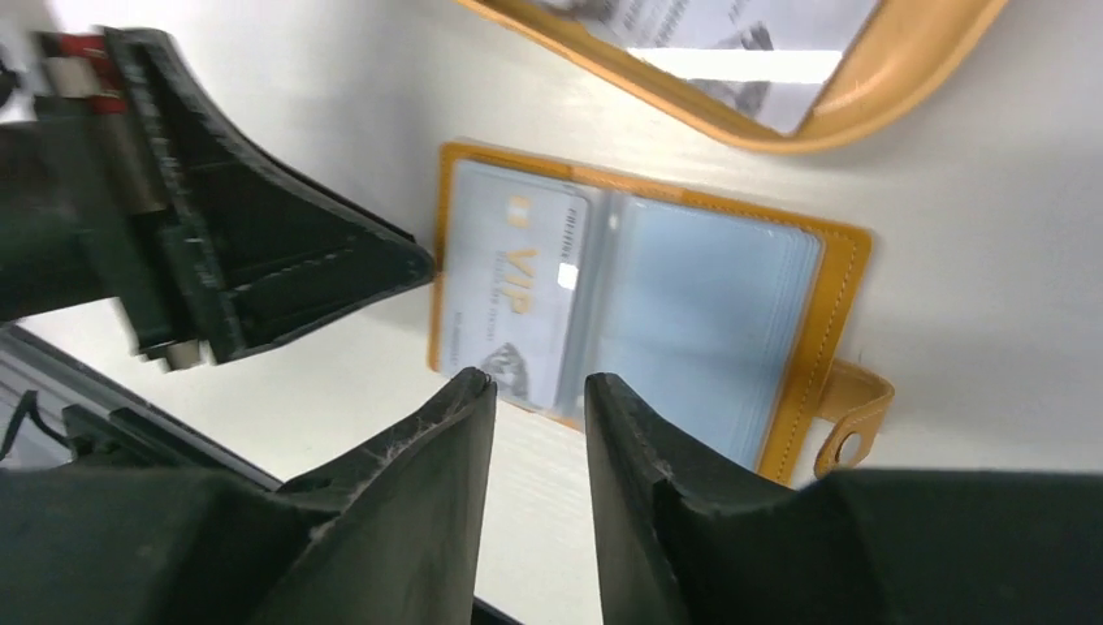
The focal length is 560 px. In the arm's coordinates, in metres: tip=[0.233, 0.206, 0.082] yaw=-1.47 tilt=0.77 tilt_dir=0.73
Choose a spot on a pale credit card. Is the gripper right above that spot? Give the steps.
Pale credit card: pixel (518, 214)
Where the gripper would land: (623, 322)
Offset right in the image: about -0.045 m
Offset up in the image: about 0.036 m
Image right, in the arm's axes = (cos(yaw), sin(yaw)) = (cos(-1.47), sin(-1.47)) = (0.101, -0.995)
Image up, in the arm's axes = (-sin(yaw), cos(yaw)) = (0.995, 0.101)
Move = offset right * image right + offset up * image up = -0.045 * (0.101, -0.995) + 0.036 * (0.995, 0.101) = (0.031, 0.048) m
Target = tip + move = (0.233, 0.206) + (0.031, 0.048) = (0.264, 0.254) m
Length of the move = sqrt(0.031^2 + 0.048^2) = 0.057 m
Lined up (within 0.02 m)? 0.057 >= 0.02, so no
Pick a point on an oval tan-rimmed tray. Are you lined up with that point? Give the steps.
Oval tan-rimmed tray: pixel (921, 33)
Where the gripper would land: (623, 322)
Offset right in the image: about 0.077 m
Offset up in the image: about 0.089 m
Image right, in the arm's axes = (cos(yaw), sin(yaw)) = (cos(-1.47), sin(-1.47)) = (0.101, -0.995)
Image up, in the arm's axes = (-sin(yaw), cos(yaw)) = (0.995, 0.101)
Move = offset right * image right + offset up * image up = 0.077 * (0.101, -0.995) + 0.089 * (0.995, 0.101) = (0.096, -0.068) m
Target = tip + move = (0.233, 0.206) + (0.096, -0.068) = (0.329, 0.138) m
Length of the move = sqrt(0.096^2 + (-0.068)^2) = 0.118 m
Lined up (within 0.02 m)? 0.118 >= 0.02, so no
